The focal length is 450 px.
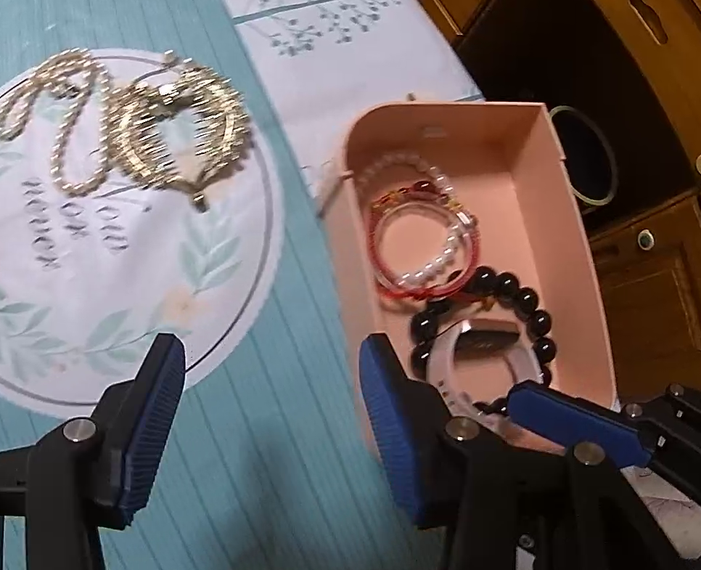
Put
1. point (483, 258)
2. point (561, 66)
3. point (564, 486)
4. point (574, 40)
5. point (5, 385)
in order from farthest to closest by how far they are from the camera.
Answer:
point (561, 66)
point (574, 40)
point (483, 258)
point (5, 385)
point (564, 486)

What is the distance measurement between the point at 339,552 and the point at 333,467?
4.7 cm

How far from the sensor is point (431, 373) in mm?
197

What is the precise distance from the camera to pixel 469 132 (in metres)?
0.230

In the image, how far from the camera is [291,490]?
7.72 inches

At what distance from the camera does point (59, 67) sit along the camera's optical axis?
0.196 metres

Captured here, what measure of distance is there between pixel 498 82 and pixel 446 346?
1.113m

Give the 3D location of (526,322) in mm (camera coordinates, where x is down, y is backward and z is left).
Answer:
(23, -243, -102)

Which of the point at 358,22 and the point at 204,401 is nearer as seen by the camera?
the point at 204,401

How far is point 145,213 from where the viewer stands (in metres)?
0.199

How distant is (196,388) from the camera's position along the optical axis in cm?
19.2

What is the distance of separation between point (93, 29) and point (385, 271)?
0.227 metres

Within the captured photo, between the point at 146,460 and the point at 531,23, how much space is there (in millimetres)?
1064

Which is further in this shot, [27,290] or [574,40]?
[574,40]

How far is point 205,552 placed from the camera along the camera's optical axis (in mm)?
179

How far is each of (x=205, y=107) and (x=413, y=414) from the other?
198mm

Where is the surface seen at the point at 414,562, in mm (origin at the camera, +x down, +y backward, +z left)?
(149, -205, -40)

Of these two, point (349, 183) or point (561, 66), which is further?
point (561, 66)

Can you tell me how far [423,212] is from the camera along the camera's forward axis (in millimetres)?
239

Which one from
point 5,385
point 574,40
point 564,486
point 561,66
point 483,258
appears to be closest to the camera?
point 564,486

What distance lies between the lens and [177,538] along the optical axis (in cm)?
17.6

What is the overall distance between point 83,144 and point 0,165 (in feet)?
0.169

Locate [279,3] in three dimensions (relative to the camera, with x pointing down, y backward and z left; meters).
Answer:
(-0.181, -0.244, 0.041)
